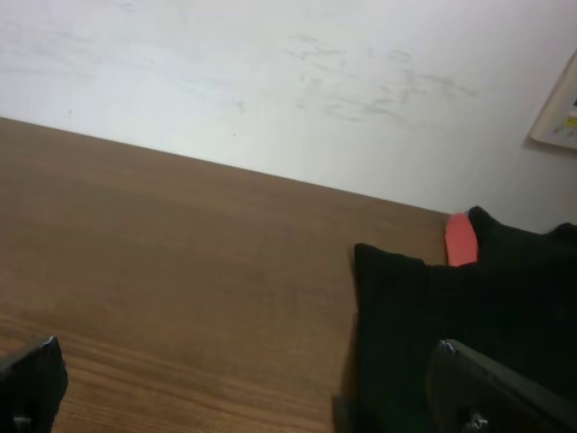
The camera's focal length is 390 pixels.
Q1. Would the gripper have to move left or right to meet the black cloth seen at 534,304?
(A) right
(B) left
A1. A

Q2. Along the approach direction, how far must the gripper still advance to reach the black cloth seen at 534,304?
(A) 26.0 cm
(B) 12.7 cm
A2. A

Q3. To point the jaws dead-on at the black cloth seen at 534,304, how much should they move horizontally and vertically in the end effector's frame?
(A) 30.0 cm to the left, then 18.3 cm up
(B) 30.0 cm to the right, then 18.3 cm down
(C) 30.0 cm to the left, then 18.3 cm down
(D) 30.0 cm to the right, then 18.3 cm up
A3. B

